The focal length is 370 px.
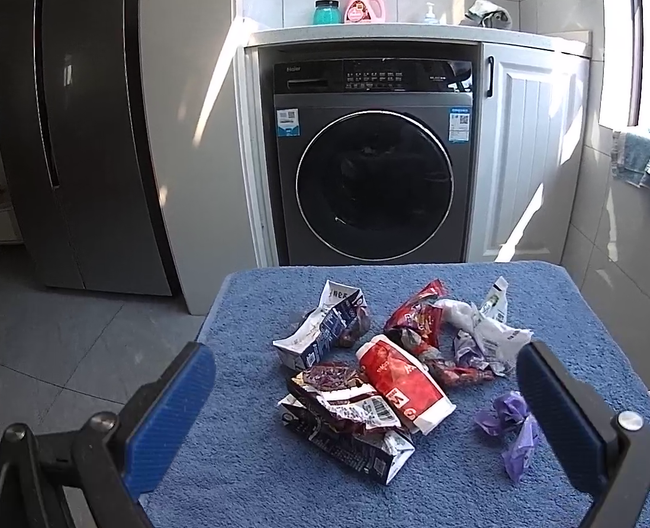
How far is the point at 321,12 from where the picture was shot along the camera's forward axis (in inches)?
50.43

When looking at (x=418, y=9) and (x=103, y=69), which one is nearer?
(x=103, y=69)

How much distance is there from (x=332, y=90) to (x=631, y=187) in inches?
36.42

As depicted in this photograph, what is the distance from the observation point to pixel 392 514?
0.859ft

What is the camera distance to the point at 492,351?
38.1 centimetres

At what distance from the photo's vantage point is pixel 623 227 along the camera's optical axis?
0.800m

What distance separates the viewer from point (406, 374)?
1.178ft

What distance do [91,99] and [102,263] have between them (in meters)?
0.668

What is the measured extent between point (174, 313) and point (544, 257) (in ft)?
4.774

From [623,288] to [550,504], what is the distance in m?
0.907

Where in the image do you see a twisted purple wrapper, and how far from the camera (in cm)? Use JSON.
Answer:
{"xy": [514, 425], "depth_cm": 31.1}

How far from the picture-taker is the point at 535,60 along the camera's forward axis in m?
0.857

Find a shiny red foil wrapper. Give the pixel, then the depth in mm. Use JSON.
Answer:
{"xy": [419, 313], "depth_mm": 433}

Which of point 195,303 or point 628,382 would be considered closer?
point 628,382

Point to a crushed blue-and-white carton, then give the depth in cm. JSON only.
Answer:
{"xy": [321, 328], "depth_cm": 43.6}

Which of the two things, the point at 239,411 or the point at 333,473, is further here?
the point at 239,411

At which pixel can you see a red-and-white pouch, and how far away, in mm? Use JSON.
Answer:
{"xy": [404, 384], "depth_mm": 350}

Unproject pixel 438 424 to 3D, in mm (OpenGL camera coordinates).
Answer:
(114, -171, -342)

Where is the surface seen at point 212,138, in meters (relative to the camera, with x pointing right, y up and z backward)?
(-0.339, 0.362, -0.996)

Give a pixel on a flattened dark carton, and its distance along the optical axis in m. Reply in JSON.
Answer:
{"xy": [348, 443], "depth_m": 0.311}

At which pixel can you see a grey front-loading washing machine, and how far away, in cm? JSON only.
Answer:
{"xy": [372, 159], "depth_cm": 103.8}

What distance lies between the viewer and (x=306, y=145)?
3.426ft

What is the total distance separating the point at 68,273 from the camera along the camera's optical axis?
4.590 ft
